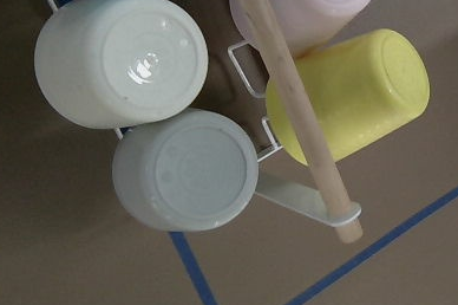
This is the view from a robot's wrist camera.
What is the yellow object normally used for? Holding drinks
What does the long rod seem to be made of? It seems to be made of wood.
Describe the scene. Several pale-coloured cups, including a yellow one, are grouped around white wire hooks with their bases showing. A light rod with a white strip attached near its end runs past them. Behind them is a plain brownish surface marked with blue lines.
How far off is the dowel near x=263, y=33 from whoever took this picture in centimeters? ~25.8 centimetres
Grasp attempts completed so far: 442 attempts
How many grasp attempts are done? So far, 442 grasp attempts have been completed.
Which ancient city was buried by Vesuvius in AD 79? Pompeii was buried by the eruption of Mount Vesuvius in AD 79.
